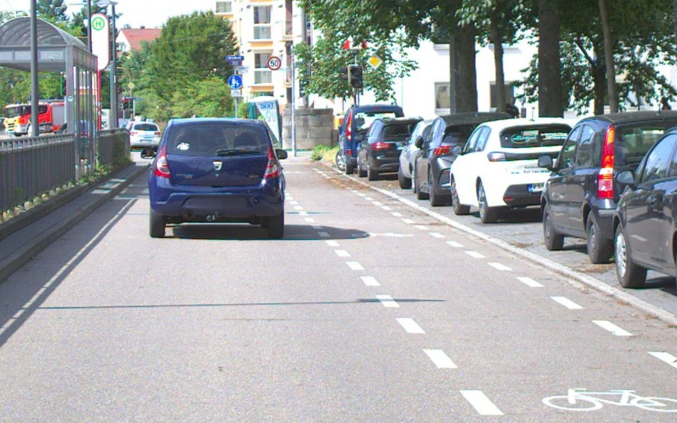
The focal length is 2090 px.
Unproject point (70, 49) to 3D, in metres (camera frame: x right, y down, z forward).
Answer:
(-4.90, -2.95, 38.02)

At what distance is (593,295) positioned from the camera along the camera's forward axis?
18.1 metres

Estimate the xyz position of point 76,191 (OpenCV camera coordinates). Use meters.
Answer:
(-4.17, -0.32, 33.12)

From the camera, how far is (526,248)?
2456cm

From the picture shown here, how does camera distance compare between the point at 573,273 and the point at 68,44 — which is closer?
the point at 573,273

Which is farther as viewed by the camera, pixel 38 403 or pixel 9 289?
pixel 9 289

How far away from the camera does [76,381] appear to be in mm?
11989

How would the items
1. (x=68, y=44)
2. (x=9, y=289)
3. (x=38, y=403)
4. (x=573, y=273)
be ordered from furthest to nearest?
(x=68, y=44)
(x=573, y=273)
(x=9, y=289)
(x=38, y=403)

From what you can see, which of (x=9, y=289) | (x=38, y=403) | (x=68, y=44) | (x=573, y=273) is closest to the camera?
(x=38, y=403)

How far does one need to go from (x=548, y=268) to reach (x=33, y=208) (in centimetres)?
764

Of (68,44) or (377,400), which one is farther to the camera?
(68,44)

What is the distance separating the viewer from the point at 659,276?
18224mm

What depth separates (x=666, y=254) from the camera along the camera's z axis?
17440 mm

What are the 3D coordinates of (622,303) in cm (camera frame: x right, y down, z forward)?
(237, 76, 1761)

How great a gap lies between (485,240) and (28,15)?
14.7 meters

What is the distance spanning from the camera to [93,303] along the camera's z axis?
55.0 ft

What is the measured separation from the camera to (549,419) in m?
10.9

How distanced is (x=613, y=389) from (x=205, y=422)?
2.74m

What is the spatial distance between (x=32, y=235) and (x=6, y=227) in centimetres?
121

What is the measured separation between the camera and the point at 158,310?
16.3 meters

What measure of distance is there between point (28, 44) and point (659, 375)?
26.6 meters

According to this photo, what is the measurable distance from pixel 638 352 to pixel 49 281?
662 centimetres

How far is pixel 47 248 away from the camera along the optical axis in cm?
2175
